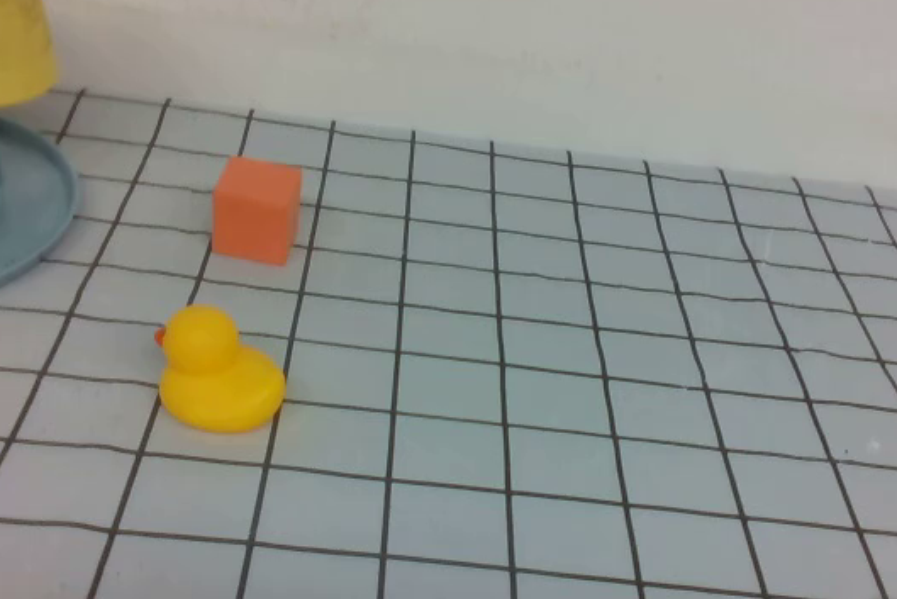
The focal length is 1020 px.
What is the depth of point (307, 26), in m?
0.568
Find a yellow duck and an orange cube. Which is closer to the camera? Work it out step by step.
Yellow duck: at (221, 386), depth: about 39.0 cm
Orange cube: at (255, 195), depth: about 46.5 cm
Compare the depths: 39.0 < 46.5
Answer: yellow duck
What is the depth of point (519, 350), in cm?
46.5
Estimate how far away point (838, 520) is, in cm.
41.5
